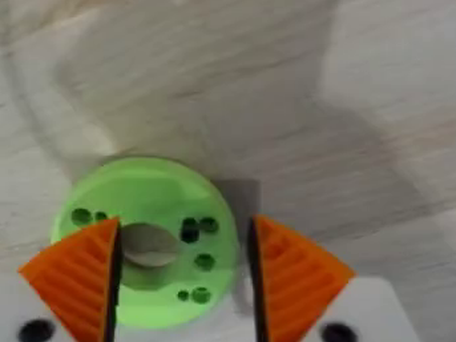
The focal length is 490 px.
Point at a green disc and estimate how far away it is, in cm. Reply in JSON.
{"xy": [169, 205], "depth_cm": 21.5}
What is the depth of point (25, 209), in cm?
24.1
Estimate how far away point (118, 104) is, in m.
0.21
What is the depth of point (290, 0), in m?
0.19
